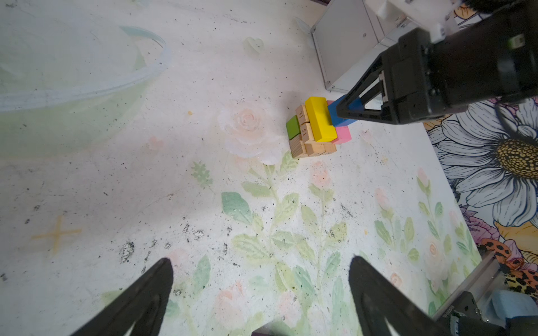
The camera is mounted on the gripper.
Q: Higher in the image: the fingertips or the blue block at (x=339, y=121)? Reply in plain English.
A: The blue block at (x=339, y=121) is higher in the image.
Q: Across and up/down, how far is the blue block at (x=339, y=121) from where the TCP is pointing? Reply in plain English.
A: In the plane at right angles to the fingers, the tool must move to align with the blue block at (x=339, y=121) by 4.1 inches to the right and 0.7 inches up.
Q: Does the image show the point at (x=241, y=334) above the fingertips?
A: No.
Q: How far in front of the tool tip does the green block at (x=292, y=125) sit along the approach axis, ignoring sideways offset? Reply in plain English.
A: Ignoring sideways offset, the green block at (x=292, y=125) is ahead of the fingertips along the gripper's axis by 9.6 inches.
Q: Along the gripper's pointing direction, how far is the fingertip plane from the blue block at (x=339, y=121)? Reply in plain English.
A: The blue block at (x=339, y=121) lies ahead of the gripper tips, along the gripper axis, by 7.3 inches.
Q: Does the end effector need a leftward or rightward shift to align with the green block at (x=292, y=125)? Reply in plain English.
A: To center on the green block at (x=292, y=125), the arm must translate right.
